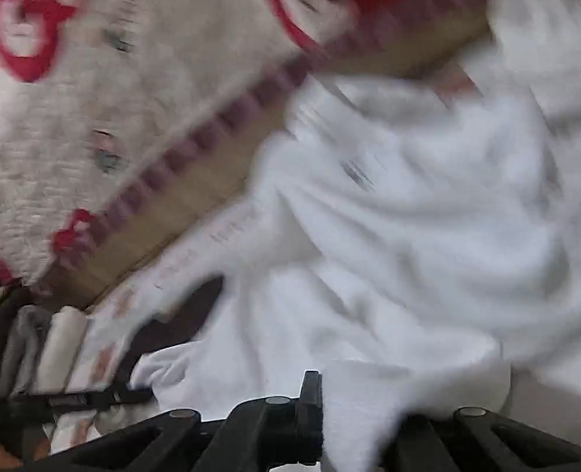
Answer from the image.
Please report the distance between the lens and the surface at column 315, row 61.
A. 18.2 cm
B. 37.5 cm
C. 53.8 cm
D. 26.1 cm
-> C.
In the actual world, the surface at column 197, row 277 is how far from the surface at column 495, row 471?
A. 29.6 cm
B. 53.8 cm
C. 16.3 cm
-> B.
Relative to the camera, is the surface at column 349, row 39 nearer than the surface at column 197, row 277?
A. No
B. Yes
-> B.
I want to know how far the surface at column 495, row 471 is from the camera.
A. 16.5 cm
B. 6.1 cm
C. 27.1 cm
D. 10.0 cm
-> B.
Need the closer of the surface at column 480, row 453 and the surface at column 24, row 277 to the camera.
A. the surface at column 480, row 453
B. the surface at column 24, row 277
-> A.
